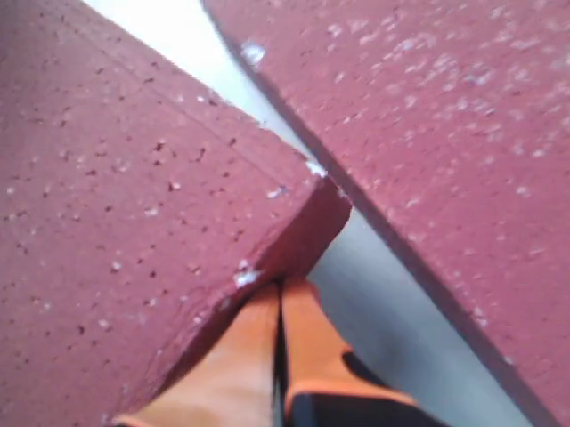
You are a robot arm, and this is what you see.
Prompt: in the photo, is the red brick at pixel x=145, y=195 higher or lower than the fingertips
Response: higher

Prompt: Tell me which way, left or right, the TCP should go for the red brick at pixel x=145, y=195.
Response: left

